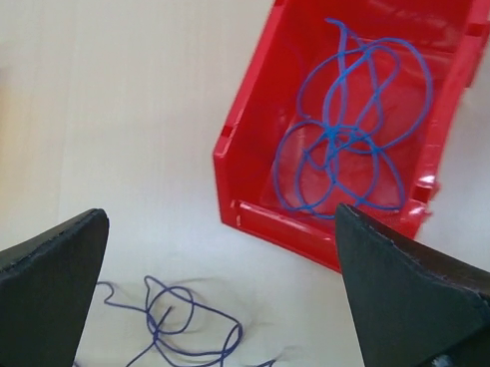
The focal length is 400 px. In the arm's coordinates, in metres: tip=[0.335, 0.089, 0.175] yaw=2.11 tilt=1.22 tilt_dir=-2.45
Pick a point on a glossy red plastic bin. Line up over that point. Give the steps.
Glossy red plastic bin: at (434, 7)
Spot straight below the gripper: (295, 245)
Gap right in the picture ≈ 0.098 m
Gap up in the picture ≈ 0.129 m
Picture right, in the arm's axes = (cos(yaw), sin(yaw)) = (cos(2.11), sin(2.11)) = (-0.513, 0.858)
Picture up, in the arm's axes = (-sin(yaw), cos(yaw)) = (-0.858, -0.513)
Move = gap right · picture right + gap up · picture up = 0.098 · (-0.513, 0.858) + 0.129 · (-0.858, -0.513) = (-0.161, 0.018) m
New position = tip + move = (0.335, 0.089) + (-0.161, 0.018) = (0.174, 0.107) m
Length of the move = √((-0.161)² + 0.018²) = 0.162 m
Lined up to begin with (within 0.02 m)? 0.162 ≥ 0.02, so no
